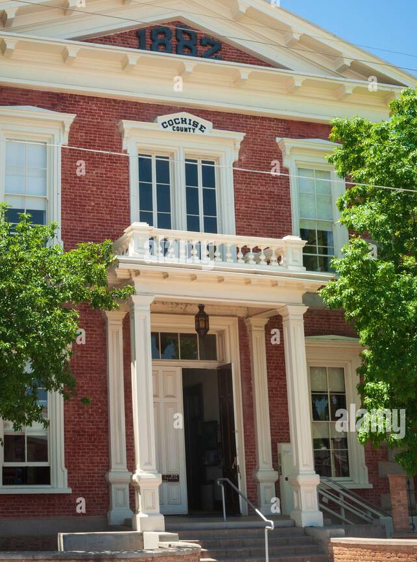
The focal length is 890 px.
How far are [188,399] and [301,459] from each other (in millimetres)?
3730

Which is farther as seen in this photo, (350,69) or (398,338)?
(350,69)

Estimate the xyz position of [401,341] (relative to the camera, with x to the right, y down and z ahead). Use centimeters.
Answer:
(348, 109, 1609)

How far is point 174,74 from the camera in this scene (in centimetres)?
1940

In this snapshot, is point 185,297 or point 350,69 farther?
point 350,69

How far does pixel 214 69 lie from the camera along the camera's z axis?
19.6 m

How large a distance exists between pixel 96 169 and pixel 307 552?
28.4ft

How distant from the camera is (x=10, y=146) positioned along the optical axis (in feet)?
59.0

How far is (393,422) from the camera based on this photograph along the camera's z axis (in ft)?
53.2

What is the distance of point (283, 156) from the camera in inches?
797

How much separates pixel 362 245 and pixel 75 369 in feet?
19.8

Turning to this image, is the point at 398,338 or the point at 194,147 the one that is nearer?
the point at 398,338

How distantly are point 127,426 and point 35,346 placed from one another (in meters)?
5.27

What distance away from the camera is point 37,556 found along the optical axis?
1171 centimetres

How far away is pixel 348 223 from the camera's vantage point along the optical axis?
17.4 meters

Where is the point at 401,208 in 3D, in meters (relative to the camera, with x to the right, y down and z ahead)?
(3.65, -1.38, 16.93)

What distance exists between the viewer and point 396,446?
641 inches

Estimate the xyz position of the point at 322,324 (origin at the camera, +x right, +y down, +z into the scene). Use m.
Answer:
(2.51, 0.96, 19.61)

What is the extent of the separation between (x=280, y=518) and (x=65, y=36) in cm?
1090

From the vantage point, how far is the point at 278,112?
20.3 m

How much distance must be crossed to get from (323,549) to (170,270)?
19.0 ft
